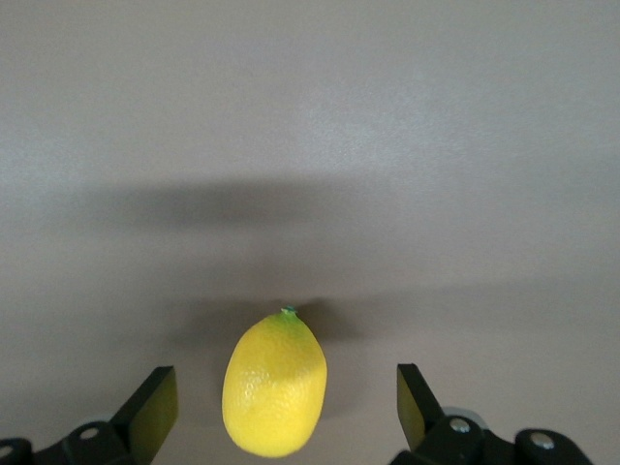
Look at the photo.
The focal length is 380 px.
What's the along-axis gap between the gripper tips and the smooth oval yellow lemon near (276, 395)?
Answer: 3.0 cm ahead.
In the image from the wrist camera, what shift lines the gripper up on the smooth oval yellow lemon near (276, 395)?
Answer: Shift 0.8 cm to the left and 2.9 cm down.
